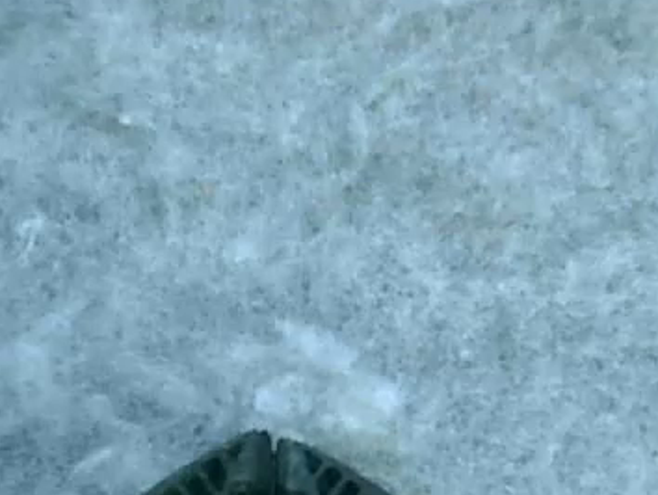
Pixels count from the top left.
Give me the range from the camera to pixel (655,386).
Answer: 135 millimeters.
depth from camera for pixel (651,460)
Answer: 133 millimeters.
Estimate how far from the lens pixel (467,6) is.
Answer: 150 millimeters.
What's the camera depth reading for pixel (519,404)?
Answer: 136 millimeters.
